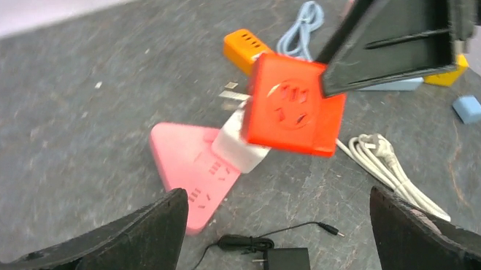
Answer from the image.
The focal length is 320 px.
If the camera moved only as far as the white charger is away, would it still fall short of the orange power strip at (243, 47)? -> yes
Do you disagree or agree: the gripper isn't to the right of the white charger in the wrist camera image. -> disagree
